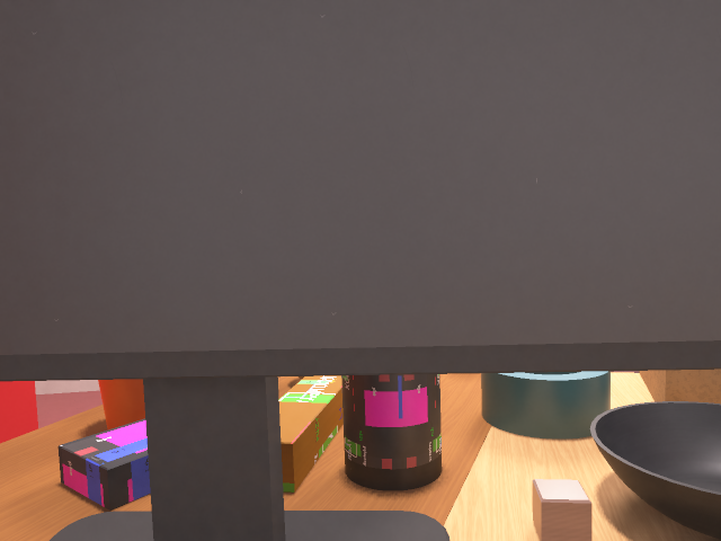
- the cube near <561, 511> or the spot at pixel <357, 457> in front: The cube near <561, 511>
- camera-nearest of the spot at pixel <562, 538> and the spot at pixel <491, 471>: The spot at pixel <562, 538>
- the spot at pixel <293, 471> minus the spot at pixel <170, 115> depth: 14.4 centimetres
